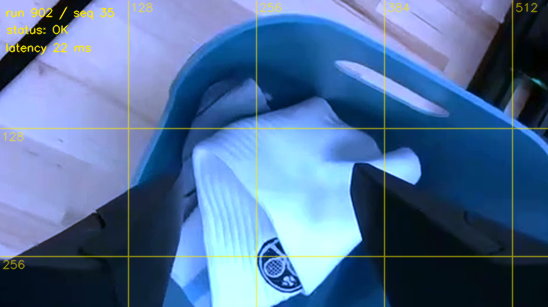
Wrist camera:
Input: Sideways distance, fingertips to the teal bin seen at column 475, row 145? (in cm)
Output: The left/right displacement of the teal bin seen at column 475, row 145 relative to the tool tip is 10.6 cm to the right.
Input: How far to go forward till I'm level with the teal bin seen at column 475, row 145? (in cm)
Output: The gripper's remaining advance to be level with the teal bin seen at column 475, row 145 is 7.4 cm.
